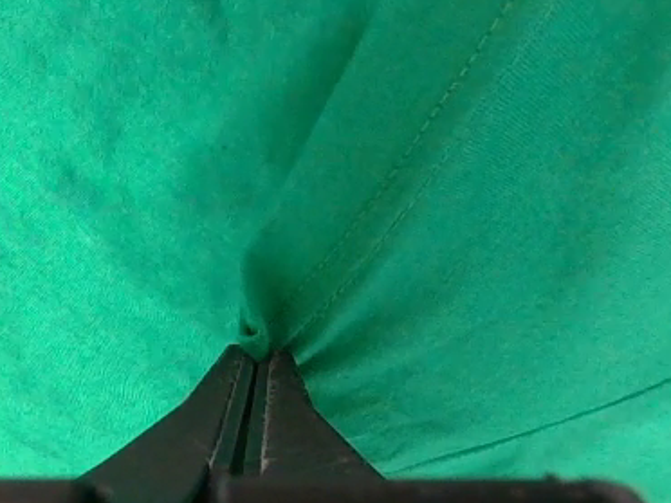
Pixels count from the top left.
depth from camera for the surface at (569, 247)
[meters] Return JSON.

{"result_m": 0.168}

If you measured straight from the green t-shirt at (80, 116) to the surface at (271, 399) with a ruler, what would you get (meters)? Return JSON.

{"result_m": 0.076}

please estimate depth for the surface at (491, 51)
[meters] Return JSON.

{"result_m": 0.144}

